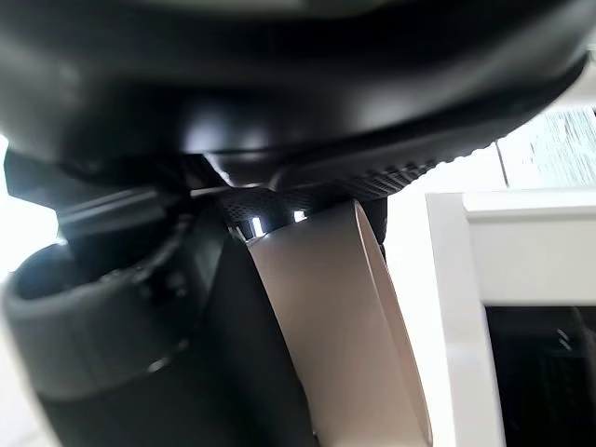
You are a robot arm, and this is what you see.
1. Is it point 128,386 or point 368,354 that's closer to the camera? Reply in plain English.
Of point 128,386 and point 368,354, the one in front from the camera's view is point 128,386.
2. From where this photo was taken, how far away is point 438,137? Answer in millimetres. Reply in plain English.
Judging by eye, point 438,137 is 63 millimeters from the camera.
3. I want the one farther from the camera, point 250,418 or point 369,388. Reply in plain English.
Of point 250,418 and point 369,388, the one farther from the camera is point 369,388.
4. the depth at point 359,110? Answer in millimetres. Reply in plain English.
The camera sees point 359,110 at a depth of 56 millimeters.
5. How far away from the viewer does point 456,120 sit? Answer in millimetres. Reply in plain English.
Measured from the camera, point 456,120 is 62 millimeters away.
